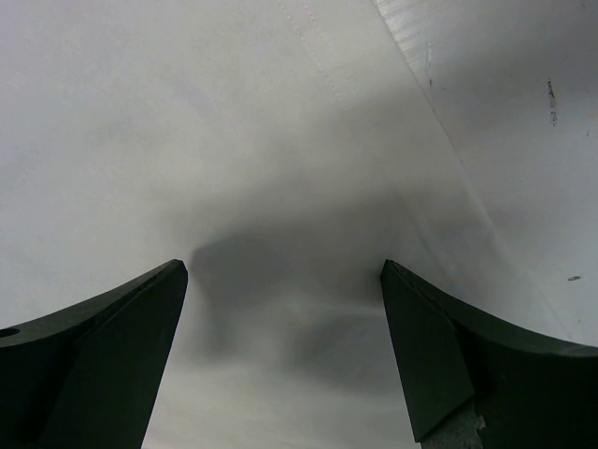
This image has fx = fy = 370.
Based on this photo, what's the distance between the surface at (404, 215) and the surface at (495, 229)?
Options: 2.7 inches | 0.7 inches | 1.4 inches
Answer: 1.4 inches
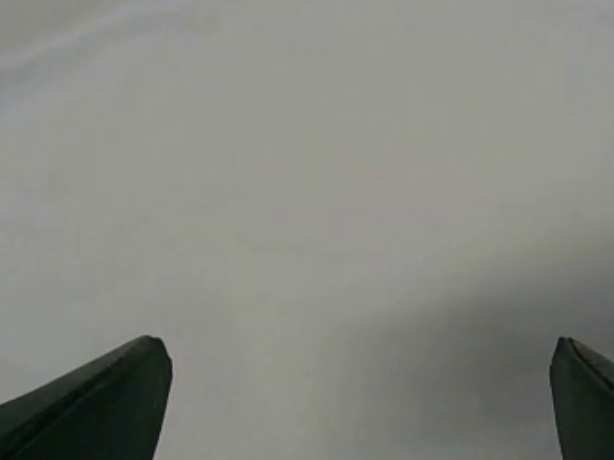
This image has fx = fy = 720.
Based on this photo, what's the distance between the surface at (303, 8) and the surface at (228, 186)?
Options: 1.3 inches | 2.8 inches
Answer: 2.8 inches
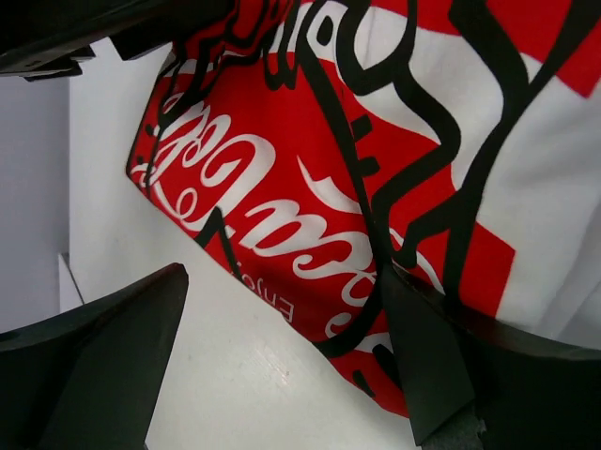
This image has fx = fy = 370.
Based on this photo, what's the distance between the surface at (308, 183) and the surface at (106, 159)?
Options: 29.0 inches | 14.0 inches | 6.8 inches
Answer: 14.0 inches
